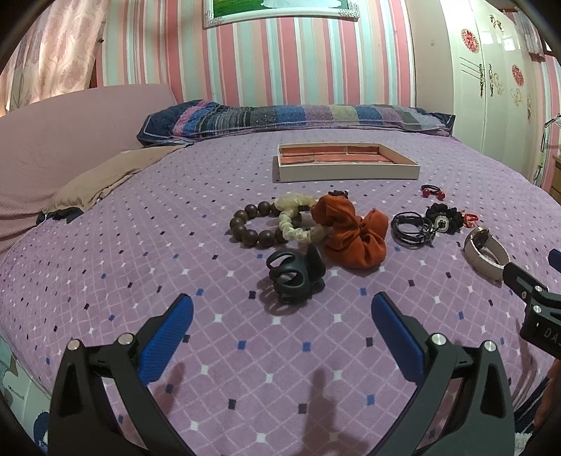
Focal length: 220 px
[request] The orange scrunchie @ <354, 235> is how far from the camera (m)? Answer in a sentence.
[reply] From where the picture was taken, the orange scrunchie @ <354, 235> is about 0.210 m away.
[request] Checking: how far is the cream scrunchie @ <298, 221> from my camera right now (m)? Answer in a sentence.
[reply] From the look of it, the cream scrunchie @ <298, 221> is 0.272 m from the camera.
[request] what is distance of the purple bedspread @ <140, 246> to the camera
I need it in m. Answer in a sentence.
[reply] The purple bedspread @ <140, 246> lies at roughly 0.267 m from the camera.
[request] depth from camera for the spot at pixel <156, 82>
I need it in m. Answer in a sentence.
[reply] From the lens, the spot at pixel <156, 82> is about 1.400 m away.
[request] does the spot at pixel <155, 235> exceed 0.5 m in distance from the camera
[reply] nope
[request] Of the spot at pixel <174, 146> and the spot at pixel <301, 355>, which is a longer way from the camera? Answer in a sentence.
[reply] Ranking the spot at pixel <174, 146> and the spot at pixel <301, 355> by depth, the farther comes out as the spot at pixel <174, 146>.
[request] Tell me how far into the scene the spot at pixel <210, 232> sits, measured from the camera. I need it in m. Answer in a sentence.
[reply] Along the camera's viewing axis, the spot at pixel <210, 232> is 0.290 m out.
